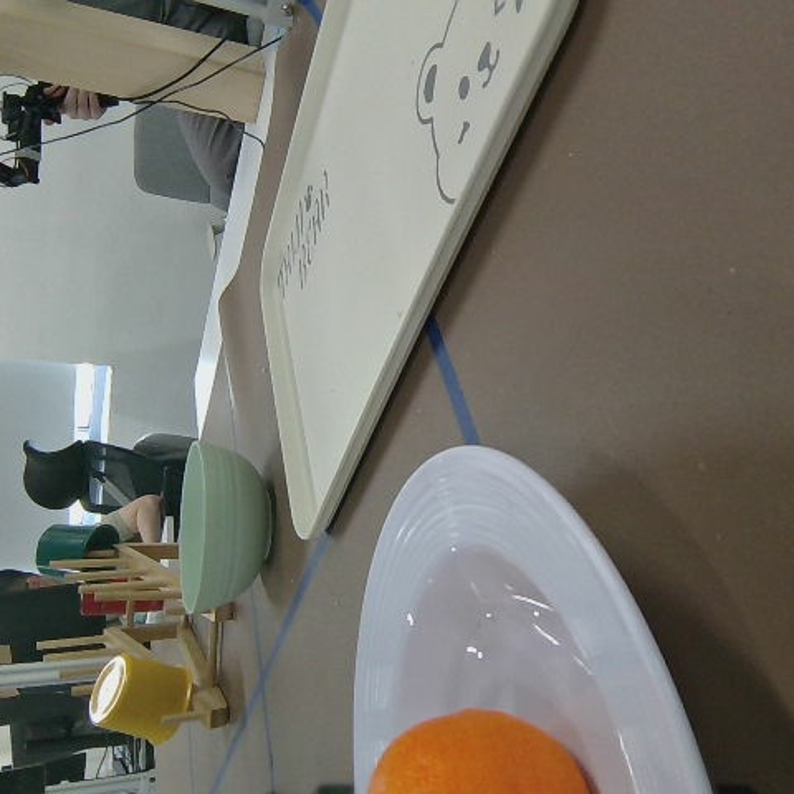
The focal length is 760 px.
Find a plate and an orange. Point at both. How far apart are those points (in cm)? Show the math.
Plate: pixel (498, 604), depth ≈ 25.0 cm
Orange: pixel (472, 751), depth ≈ 20.4 cm
Gap across the image ≈ 2.8 cm
Depth gap = 25.0 - 20.4 = 4.6 cm
Straight-line distance = √(gap across the image² + depth gap²) = √(2.8² + 4.6²) = 5.4 cm
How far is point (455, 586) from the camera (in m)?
0.262
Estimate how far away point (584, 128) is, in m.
0.246
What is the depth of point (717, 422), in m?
0.189
